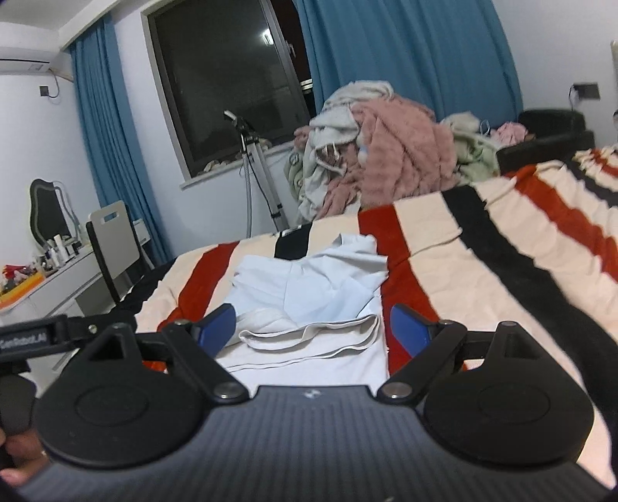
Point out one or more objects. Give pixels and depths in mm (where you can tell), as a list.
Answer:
- bench [50, 285]
- garment [309, 285]: 470 mm
- mirror [48, 208]
- air conditioner [27, 62]

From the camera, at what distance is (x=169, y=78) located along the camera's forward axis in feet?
5.428

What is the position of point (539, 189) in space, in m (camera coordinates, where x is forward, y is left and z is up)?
(0.506, -0.523, 0.117)

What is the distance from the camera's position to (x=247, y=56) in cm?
163.4

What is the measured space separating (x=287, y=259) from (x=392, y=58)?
5.054 ft

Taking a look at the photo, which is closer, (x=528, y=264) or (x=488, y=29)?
(x=528, y=264)

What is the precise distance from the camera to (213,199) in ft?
6.216

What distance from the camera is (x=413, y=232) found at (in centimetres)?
56.5

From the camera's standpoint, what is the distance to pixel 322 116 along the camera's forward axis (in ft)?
4.248

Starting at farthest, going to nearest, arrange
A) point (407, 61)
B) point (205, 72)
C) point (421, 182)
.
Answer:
point (205, 72), point (407, 61), point (421, 182)

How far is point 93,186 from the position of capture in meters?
1.696

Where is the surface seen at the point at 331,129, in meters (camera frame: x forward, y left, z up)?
(1.255, -0.080, 0.513)

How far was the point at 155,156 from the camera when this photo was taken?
1.792 m

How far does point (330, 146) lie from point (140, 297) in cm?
98.9

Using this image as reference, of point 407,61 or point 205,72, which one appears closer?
point 407,61

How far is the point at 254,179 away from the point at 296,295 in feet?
4.313

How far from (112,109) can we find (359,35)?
5.805 ft

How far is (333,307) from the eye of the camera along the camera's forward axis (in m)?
0.395
